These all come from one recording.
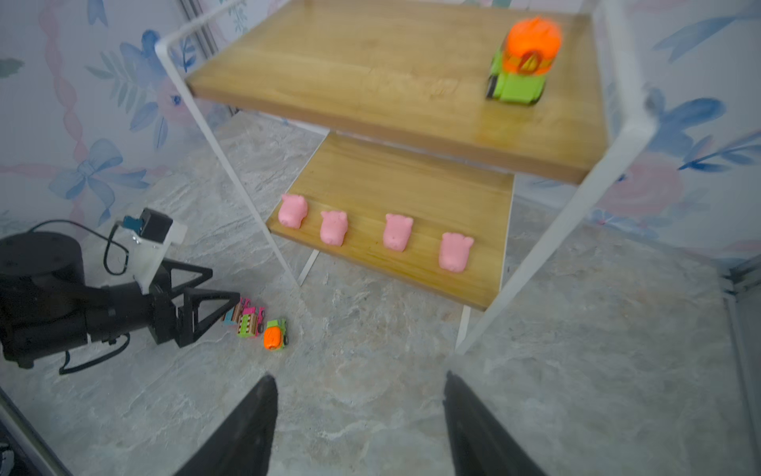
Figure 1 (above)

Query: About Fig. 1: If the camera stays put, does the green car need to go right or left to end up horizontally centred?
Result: left
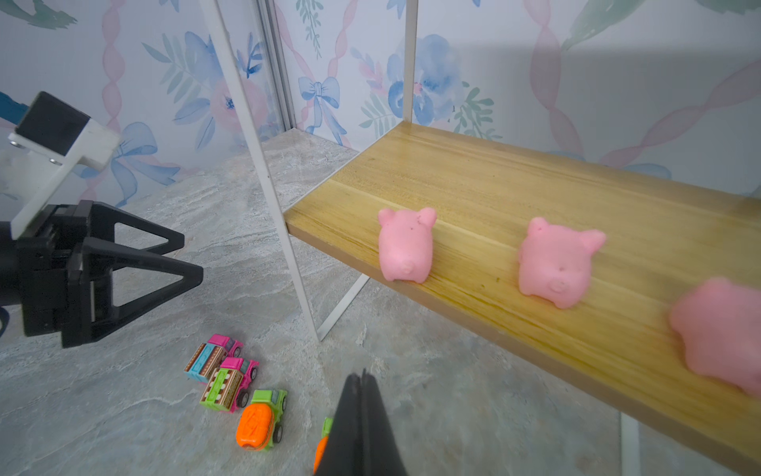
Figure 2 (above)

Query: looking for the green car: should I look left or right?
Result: left
